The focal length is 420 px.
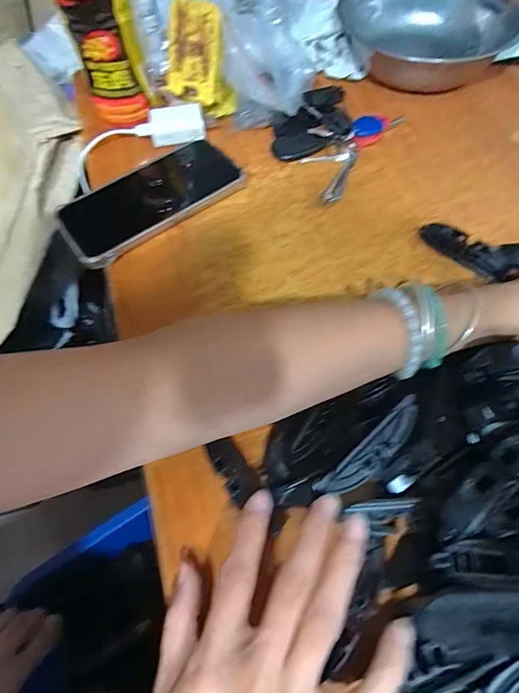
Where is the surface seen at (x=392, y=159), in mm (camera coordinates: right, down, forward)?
(134, -188, 401)

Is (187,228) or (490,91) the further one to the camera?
(490,91)

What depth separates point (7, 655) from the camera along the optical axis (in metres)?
0.418

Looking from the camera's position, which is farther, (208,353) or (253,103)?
(253,103)

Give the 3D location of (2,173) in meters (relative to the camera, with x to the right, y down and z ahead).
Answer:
(-0.381, -0.258, 0.624)

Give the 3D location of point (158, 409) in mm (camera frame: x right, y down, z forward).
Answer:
(-46, 28, 197)

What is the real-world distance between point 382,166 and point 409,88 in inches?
5.14

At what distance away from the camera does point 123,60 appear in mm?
391

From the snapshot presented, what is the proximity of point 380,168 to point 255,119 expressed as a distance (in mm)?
143

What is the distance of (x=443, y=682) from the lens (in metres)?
0.194

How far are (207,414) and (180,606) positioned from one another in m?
0.105

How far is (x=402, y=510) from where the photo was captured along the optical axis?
24.2cm

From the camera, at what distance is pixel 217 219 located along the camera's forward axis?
0.383m

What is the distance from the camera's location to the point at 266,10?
17.76 inches

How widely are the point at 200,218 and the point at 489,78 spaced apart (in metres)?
0.382

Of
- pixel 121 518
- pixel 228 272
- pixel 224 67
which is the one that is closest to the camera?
pixel 228 272

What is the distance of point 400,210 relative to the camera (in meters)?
0.370

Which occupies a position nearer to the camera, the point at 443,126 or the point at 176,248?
the point at 176,248

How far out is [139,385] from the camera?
192 mm

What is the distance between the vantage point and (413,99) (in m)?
0.445

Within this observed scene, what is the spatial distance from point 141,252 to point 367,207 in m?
0.209

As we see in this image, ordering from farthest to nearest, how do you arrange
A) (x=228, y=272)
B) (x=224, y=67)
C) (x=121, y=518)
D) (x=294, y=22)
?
(x=121, y=518) → (x=294, y=22) → (x=224, y=67) → (x=228, y=272)
